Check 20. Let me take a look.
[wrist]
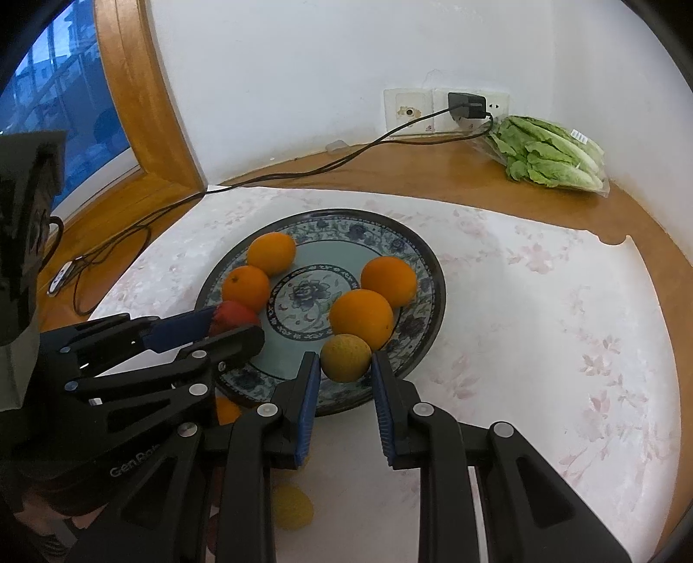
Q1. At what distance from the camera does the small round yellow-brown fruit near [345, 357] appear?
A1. 114 mm.

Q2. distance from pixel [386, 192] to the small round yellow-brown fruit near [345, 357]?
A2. 228 mm.

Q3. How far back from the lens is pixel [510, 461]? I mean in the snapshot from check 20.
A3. 50 mm.

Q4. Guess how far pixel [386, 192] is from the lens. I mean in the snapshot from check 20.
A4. 288 mm.

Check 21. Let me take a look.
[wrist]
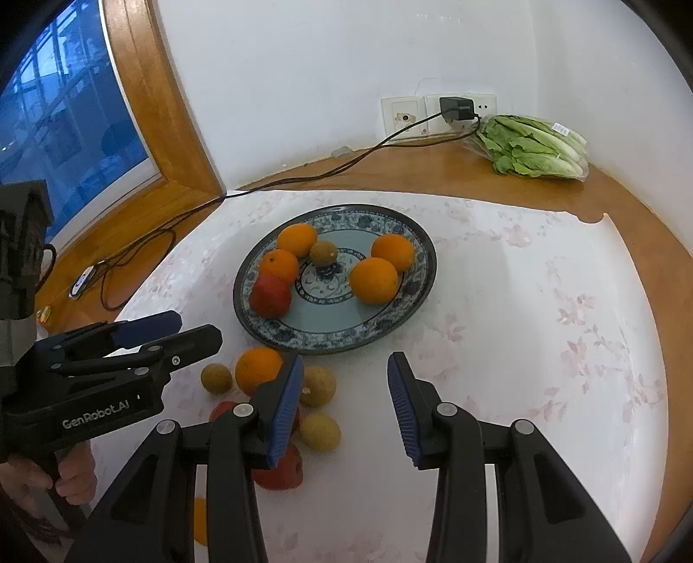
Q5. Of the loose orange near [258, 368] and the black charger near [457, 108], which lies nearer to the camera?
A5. The loose orange.

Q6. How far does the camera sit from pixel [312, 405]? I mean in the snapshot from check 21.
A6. 152 mm.

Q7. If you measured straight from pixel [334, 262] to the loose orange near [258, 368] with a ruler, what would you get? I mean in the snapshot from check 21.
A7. 123 mm.

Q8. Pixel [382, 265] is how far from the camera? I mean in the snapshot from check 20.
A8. 159 mm.

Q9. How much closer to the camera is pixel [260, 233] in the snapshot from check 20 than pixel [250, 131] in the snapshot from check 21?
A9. 165 mm.

